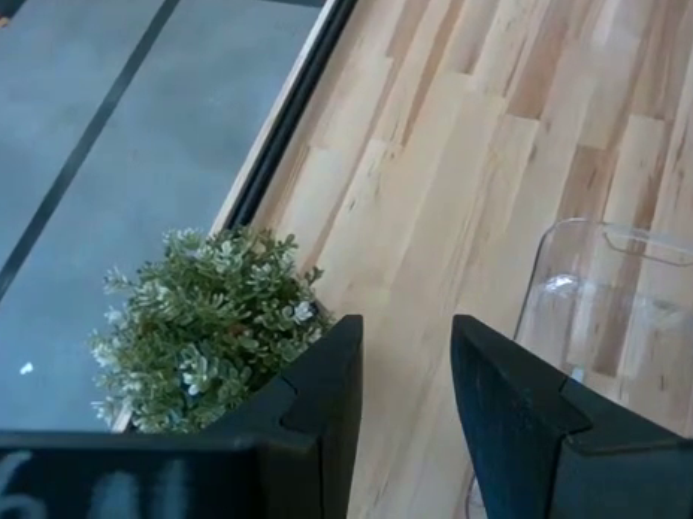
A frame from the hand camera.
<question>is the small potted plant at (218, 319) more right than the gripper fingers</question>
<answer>No.</answer>
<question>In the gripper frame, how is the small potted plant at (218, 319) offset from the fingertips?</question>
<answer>0.102 meters to the left, 0.083 meters down, 0.168 meters forward.</answer>
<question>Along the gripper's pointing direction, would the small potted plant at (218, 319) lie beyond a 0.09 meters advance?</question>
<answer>Yes.</answer>
